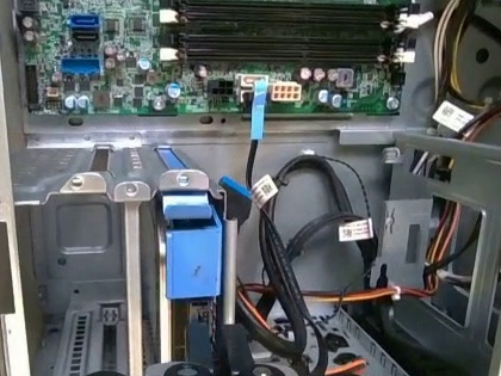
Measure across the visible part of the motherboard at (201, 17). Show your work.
Real span ≈ 23.2 cm
Endpoints: (17, 17), (399, 17)
Span in the image = 399 − 17 = 382 px
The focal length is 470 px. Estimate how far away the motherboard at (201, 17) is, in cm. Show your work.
Distance from the camera = focal length × real span ÷ span in the image = 470 × 23.2 ÷ 382 = 28.5 cm
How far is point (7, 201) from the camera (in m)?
0.148
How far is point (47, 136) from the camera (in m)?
0.303
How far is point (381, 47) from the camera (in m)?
0.300
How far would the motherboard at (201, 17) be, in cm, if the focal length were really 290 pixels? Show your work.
Distance from the camera = focal length × real span ÷ span in the image = 290 × 23.2 ÷ 382 = 17.6 cm
